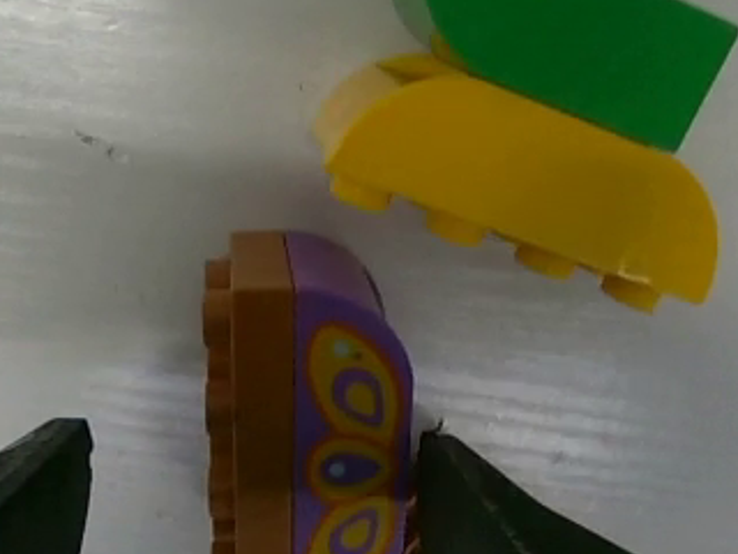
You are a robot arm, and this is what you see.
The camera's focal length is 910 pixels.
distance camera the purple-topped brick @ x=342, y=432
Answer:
Approximately 14.3cm.
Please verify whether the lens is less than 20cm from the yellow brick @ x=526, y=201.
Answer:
Yes
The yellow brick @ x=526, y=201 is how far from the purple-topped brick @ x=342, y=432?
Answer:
Straight line: 4.5cm.
